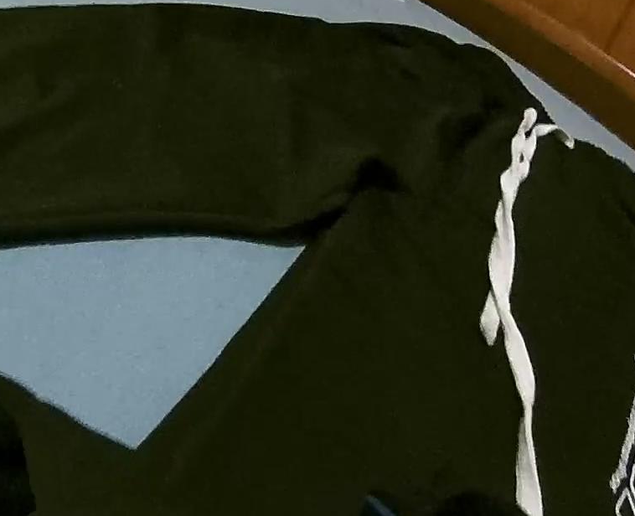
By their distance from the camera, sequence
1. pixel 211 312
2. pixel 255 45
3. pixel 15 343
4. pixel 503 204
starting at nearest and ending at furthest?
1. pixel 15 343
2. pixel 211 312
3. pixel 503 204
4. pixel 255 45

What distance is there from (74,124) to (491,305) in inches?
8.23

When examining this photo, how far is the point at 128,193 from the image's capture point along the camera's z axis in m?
0.248

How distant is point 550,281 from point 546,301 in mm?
19

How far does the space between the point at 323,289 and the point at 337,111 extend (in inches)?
6.56

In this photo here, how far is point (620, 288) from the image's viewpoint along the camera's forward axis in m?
0.336

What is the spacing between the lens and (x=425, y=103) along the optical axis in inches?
16.90

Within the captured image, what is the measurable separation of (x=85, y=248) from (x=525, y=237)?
0.228 meters

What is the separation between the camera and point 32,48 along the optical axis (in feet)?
1.044

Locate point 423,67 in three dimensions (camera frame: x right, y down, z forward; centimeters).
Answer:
(8.7, -15.3, 47.9)

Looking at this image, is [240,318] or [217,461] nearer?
[217,461]

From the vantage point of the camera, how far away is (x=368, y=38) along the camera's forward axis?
49.3cm

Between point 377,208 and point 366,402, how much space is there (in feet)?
0.388

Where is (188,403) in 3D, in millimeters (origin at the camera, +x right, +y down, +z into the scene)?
(-37, 42, 174)

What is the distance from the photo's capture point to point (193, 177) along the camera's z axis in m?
0.272

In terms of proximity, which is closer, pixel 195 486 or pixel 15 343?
pixel 195 486

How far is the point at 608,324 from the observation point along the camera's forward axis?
307mm

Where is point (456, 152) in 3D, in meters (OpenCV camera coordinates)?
(0.088, -0.067, 0.385)

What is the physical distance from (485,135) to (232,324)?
26.6cm

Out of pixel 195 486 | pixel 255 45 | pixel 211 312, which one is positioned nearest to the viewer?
pixel 195 486

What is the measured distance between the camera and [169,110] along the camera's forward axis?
311 millimetres

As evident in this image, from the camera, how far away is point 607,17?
627 millimetres

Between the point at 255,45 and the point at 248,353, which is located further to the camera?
the point at 255,45
